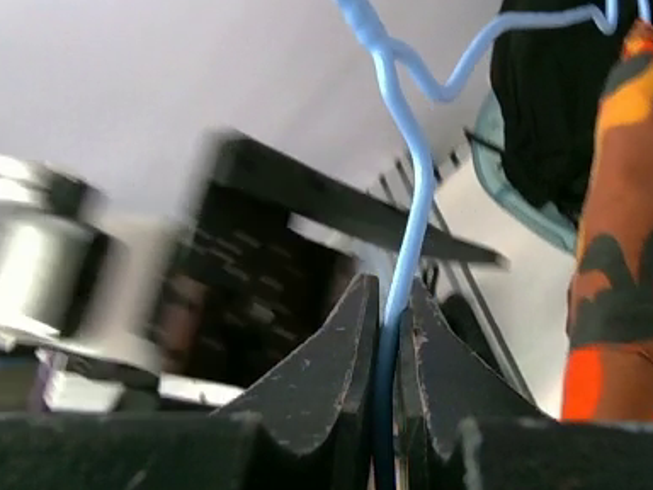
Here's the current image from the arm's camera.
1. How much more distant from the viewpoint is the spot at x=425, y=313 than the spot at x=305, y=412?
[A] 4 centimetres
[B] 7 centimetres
A
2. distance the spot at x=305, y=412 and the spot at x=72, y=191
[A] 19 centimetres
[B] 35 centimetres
A
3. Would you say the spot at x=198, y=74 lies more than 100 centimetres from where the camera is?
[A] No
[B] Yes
A
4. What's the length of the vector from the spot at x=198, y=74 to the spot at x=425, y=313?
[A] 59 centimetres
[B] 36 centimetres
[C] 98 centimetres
A
